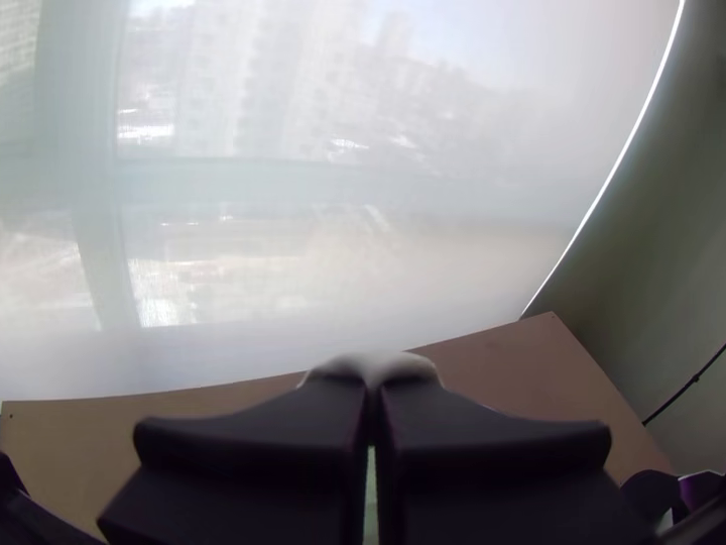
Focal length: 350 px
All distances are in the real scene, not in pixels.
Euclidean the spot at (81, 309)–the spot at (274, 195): 43.9 centimetres.
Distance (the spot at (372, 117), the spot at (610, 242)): 120.1 centimetres.
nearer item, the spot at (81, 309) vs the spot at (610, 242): The spot at (81, 309).
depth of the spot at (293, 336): 81.8 centimetres.
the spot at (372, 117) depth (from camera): 52.9 centimetres.
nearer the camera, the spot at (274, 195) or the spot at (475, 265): The spot at (274, 195).
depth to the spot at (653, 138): 84.7 centimetres.
